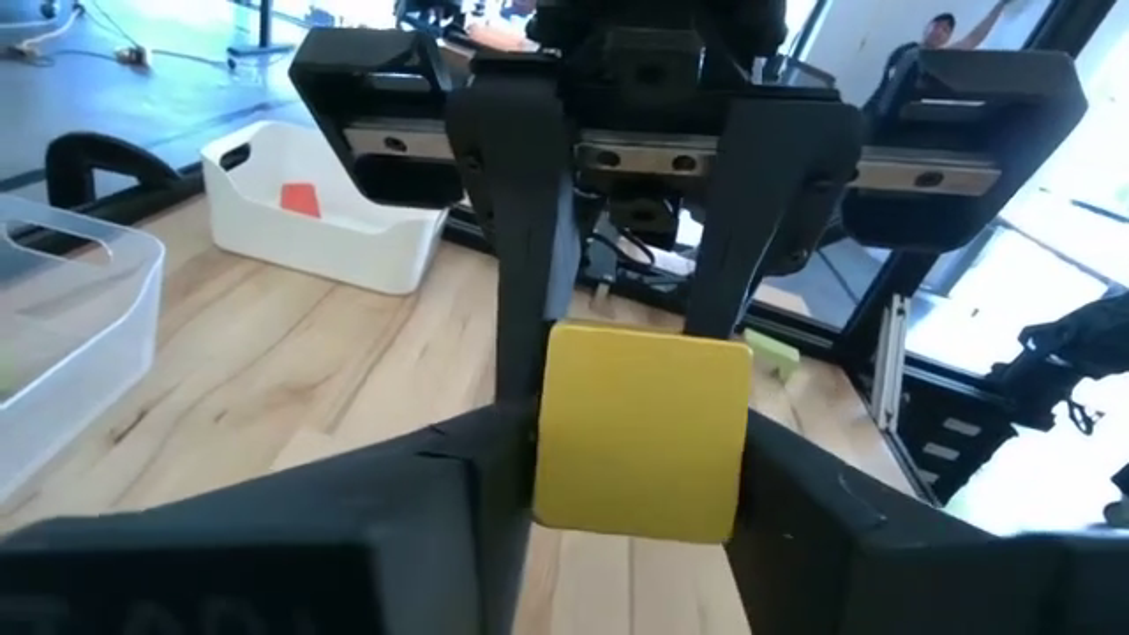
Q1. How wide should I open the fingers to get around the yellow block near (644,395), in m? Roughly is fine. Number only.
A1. 0.03

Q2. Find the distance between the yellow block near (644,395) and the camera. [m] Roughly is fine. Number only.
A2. 0.09

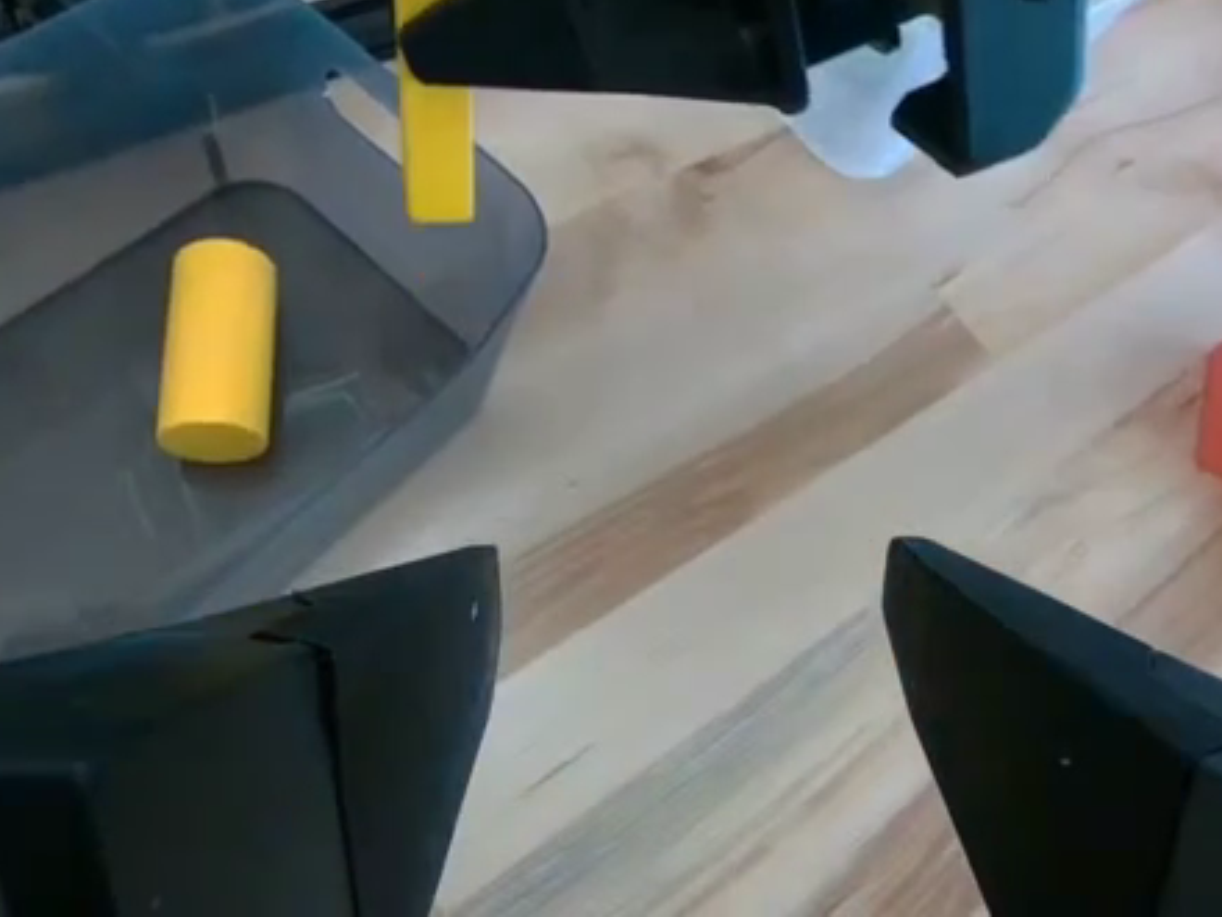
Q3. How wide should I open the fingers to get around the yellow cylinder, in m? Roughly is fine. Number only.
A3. 0.03

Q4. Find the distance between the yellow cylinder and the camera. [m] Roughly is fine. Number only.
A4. 0.25

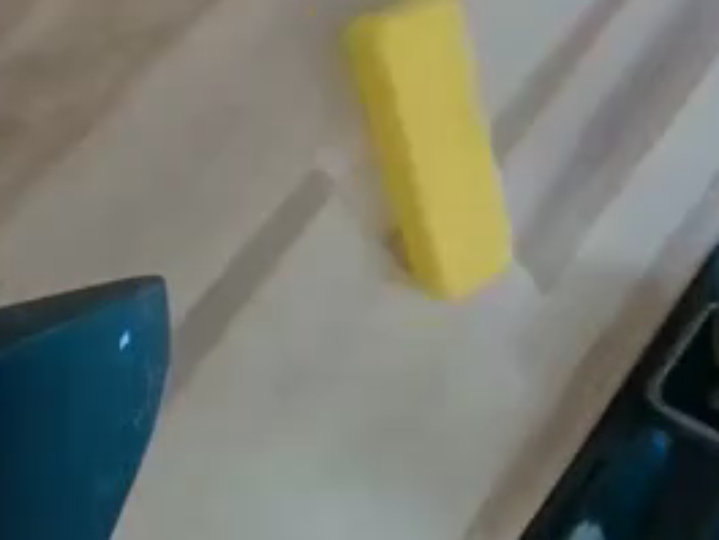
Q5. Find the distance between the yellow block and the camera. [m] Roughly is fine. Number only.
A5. 0.20

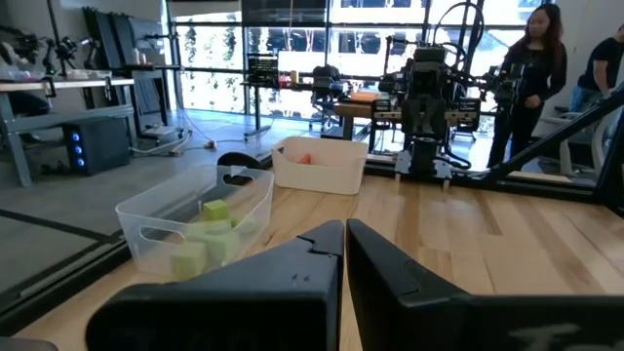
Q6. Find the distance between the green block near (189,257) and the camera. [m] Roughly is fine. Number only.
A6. 0.36

